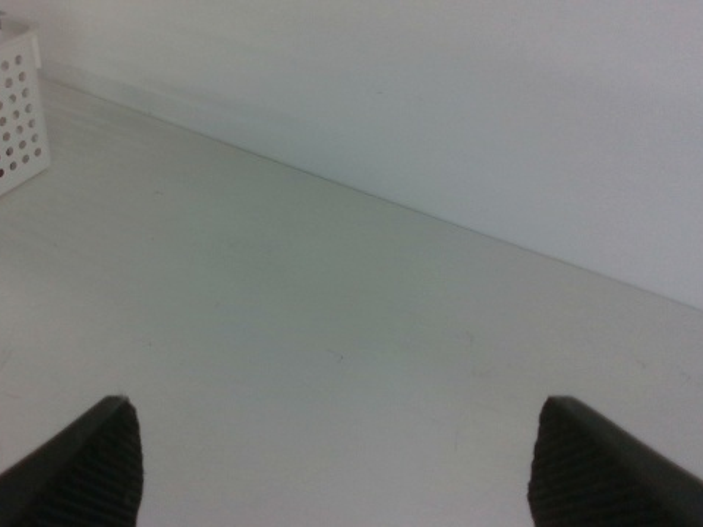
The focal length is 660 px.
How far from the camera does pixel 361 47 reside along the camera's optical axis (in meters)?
0.596

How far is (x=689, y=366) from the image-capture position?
1.741ft

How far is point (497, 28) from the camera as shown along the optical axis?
1.742ft

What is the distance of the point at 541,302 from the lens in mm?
575

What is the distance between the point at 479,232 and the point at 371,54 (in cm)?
19.5

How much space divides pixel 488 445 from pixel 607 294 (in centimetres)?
20.5

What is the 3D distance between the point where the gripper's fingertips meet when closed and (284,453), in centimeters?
34.1

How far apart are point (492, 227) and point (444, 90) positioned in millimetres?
139

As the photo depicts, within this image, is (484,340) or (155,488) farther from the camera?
(484,340)

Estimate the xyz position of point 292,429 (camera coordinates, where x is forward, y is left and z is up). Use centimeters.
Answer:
(45.8, 4.1, -11.5)

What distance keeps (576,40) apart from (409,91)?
0.478 feet

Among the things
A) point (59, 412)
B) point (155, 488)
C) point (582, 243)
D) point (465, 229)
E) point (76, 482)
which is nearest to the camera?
point (76, 482)

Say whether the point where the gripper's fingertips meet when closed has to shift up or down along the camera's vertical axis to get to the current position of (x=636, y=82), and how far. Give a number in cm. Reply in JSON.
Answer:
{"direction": "up", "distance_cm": 16.5}

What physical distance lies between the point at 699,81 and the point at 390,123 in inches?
9.83

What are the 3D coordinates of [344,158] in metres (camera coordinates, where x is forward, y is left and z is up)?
(0.674, 0.007, 0.106)

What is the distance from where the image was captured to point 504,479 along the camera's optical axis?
0.441m

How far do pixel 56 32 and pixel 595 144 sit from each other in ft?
2.058

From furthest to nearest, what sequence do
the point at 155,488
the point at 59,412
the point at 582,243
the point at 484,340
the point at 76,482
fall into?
the point at 582,243 → the point at 484,340 → the point at 59,412 → the point at 155,488 → the point at 76,482

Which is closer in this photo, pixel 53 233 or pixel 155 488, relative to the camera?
pixel 155 488

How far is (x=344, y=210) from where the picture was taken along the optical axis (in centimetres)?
65.8

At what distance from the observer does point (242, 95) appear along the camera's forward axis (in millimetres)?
695

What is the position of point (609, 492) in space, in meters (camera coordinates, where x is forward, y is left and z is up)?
(0.094, -0.035, -0.032)

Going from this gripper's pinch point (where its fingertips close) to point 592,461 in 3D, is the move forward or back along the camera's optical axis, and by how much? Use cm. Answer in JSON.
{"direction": "back", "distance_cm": 2.0}

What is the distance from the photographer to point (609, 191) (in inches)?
22.11

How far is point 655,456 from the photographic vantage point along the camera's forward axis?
0.316 ft

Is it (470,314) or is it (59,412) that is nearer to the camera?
(59,412)

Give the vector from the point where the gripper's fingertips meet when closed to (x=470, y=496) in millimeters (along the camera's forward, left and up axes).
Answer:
(311, -77, -117)
